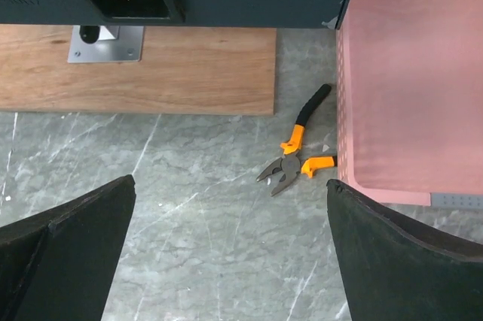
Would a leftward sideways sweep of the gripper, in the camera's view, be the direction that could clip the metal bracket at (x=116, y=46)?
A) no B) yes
B)
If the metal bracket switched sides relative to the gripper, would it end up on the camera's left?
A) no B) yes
A)
